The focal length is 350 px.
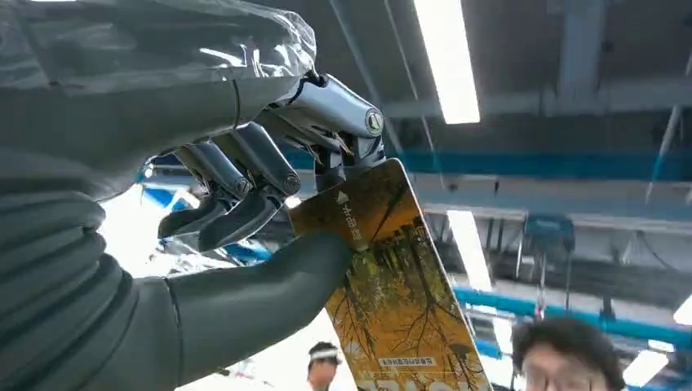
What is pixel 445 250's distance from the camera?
352.2cm

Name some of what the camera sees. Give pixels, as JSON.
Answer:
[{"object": "card", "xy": [392, 301]}]
